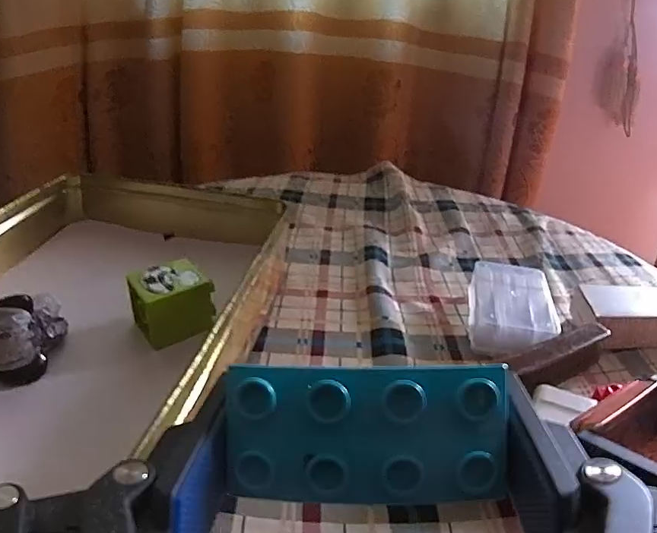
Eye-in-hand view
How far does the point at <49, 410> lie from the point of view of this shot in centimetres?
18.4 cm
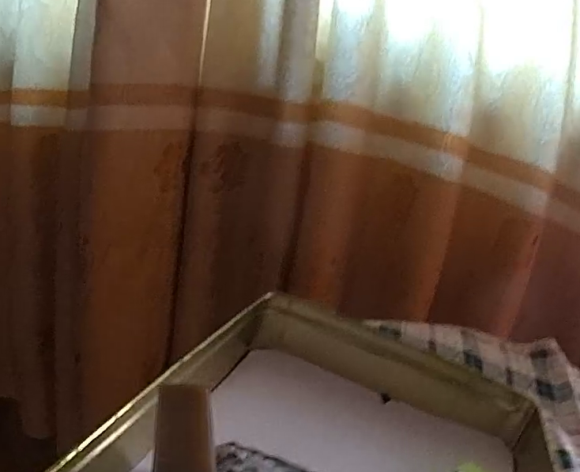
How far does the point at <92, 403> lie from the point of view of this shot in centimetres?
69.4 cm
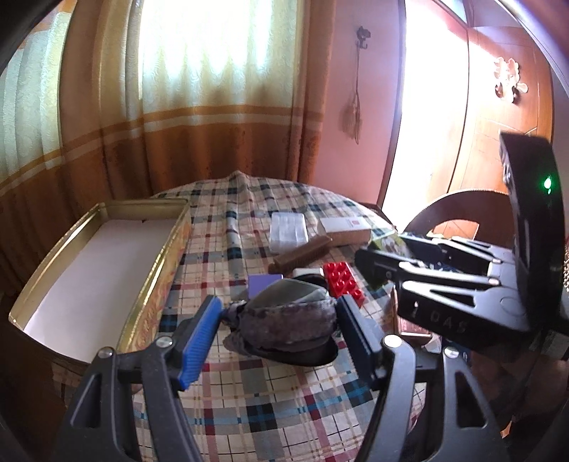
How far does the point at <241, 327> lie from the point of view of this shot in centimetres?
9.6 cm
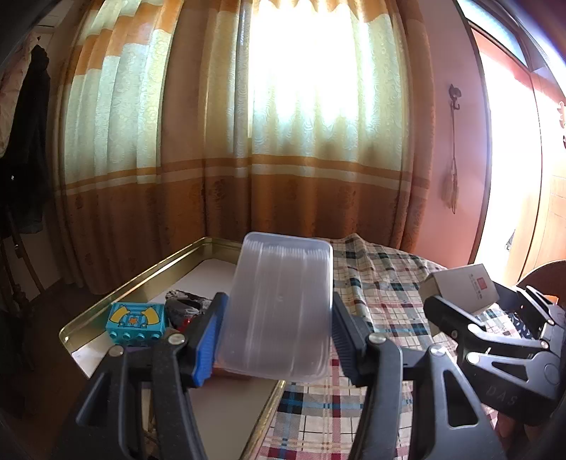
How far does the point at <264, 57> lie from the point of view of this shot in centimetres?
53.5 cm
